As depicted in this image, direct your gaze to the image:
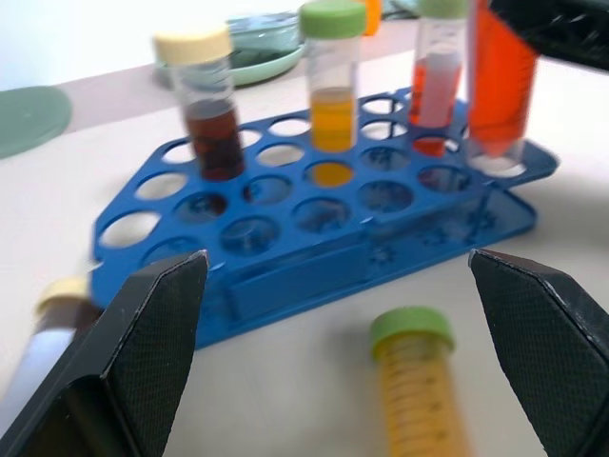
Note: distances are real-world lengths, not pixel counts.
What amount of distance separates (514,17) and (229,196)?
0.479 ft

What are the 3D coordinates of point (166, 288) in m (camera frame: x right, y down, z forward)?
(-0.028, 0.012, 0.076)

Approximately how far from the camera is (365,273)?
0.20 metres

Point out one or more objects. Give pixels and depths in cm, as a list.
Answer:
- yellow tube (333, 106): 21.2 cm
- dark red tube (211, 114): 19.0 cm
- pale-capped dark tube (52, 308): 17.0 cm
- pinkish-red tube (437, 90): 23.0 cm

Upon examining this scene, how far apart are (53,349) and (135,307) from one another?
0.12 m

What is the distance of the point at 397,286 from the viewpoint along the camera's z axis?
0.20 m

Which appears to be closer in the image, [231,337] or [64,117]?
[231,337]

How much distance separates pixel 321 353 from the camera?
0.584 feet

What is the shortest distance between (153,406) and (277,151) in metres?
0.20

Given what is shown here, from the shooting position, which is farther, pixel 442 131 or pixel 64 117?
pixel 64 117

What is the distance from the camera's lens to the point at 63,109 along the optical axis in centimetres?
43.6

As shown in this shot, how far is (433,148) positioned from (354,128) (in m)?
0.05

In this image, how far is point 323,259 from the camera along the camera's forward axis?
0.593 ft

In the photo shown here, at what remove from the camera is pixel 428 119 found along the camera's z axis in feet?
0.79

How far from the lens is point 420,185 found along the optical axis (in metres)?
0.20

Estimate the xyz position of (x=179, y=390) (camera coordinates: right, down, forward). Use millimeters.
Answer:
(-26, 34, 78)

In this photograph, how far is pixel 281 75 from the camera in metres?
0.47
